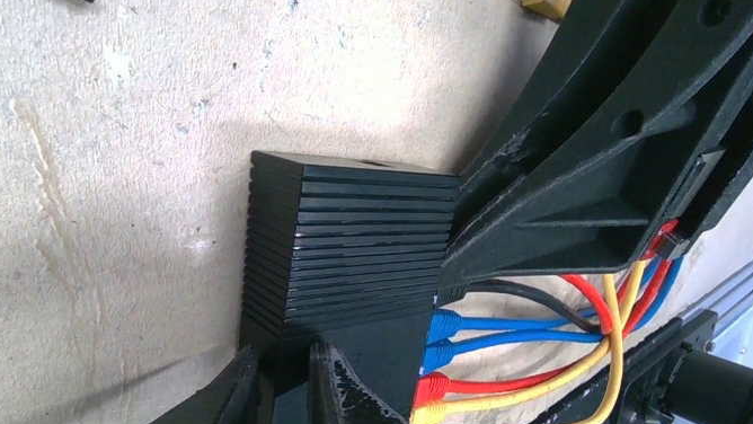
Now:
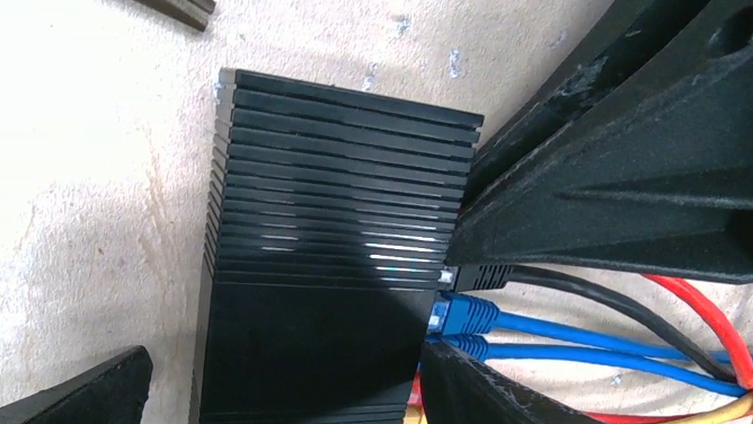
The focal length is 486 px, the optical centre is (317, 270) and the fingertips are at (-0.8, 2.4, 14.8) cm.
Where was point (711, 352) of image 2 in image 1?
[580, 310]
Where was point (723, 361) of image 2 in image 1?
[588, 316]
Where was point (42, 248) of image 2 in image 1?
out of view
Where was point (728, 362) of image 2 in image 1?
[593, 315]
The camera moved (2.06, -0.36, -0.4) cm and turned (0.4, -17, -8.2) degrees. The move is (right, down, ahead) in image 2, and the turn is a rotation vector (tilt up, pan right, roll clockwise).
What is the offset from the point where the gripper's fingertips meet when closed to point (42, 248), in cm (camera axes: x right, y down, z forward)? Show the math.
Match in image 1: out of view, so can't triangulate
Depth: about 13.1 cm
Right of the camera = (x - centre x) * depth / focal length = (42 - 317) * 13.1 / 486 = -7.4 cm
Down from the camera = (y - centre y) * depth / focal length = (248 - 270) * 13.1 / 486 = -0.6 cm
Offset = (right, down, depth) - fingertips = (-7.4, -0.6, 13.1) - (-0.8, 2.4, 14.8) = (-6.6, -3.0, -1.7) cm
Would closing now pinch that exact spot? no
